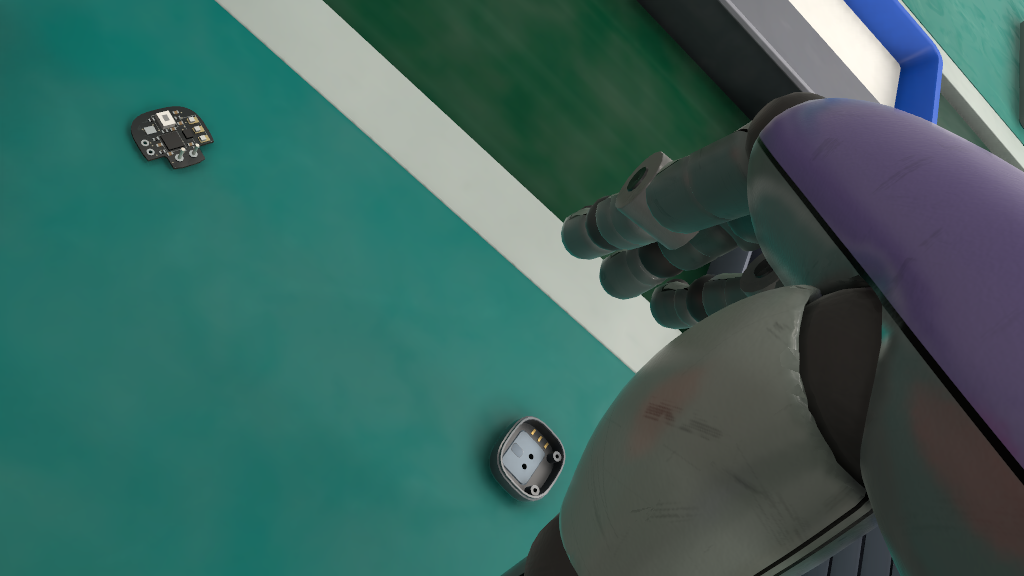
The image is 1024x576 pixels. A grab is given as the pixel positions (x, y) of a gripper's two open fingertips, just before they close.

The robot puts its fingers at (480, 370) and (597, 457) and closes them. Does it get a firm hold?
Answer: No

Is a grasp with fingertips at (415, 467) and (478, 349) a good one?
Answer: No

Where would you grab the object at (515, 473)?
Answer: [[478, 415], [564, 503]]

